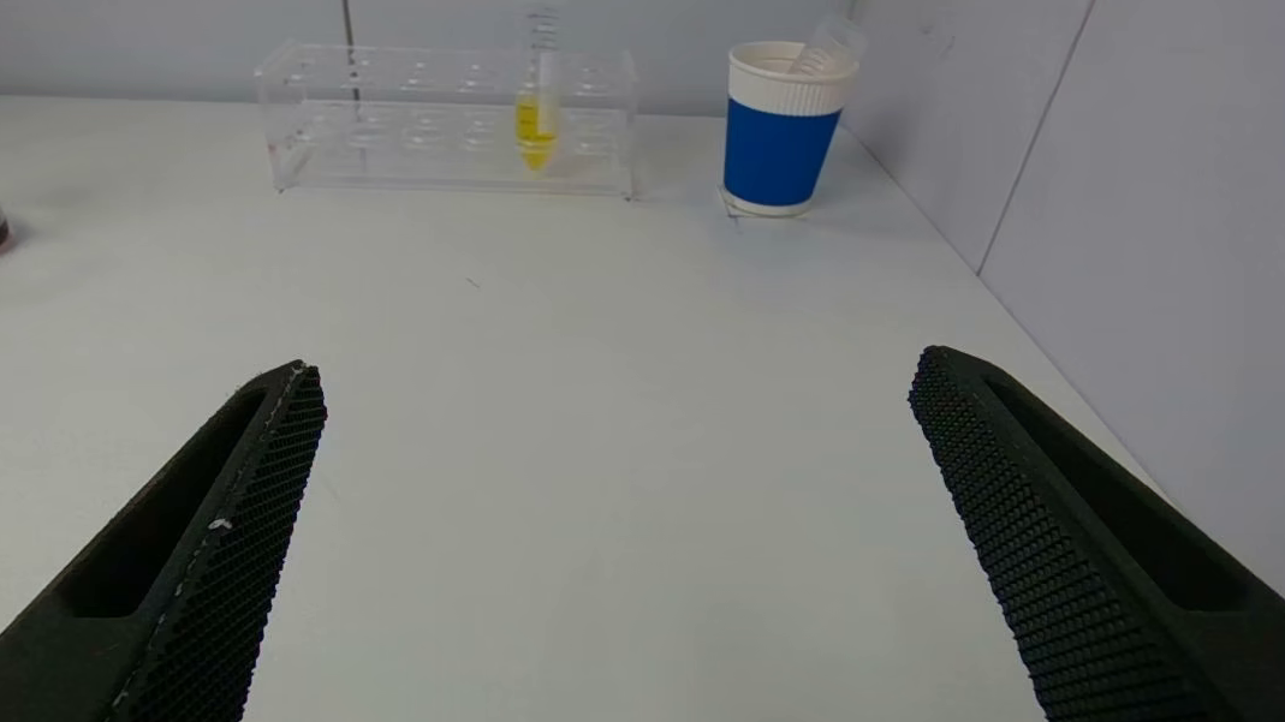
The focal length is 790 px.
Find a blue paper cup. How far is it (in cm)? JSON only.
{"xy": [784, 105], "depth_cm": 45.4}
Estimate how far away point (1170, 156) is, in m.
0.317
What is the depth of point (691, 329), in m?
0.399
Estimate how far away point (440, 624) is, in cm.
25.4
